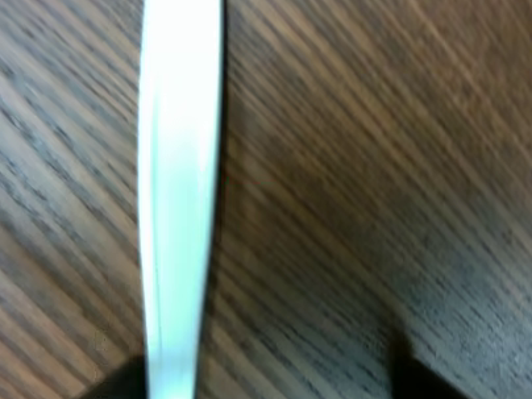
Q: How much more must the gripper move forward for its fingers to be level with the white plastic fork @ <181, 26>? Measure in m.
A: 0.005 metres
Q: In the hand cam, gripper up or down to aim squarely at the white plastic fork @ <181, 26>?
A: up
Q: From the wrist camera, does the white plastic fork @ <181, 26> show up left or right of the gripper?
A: left
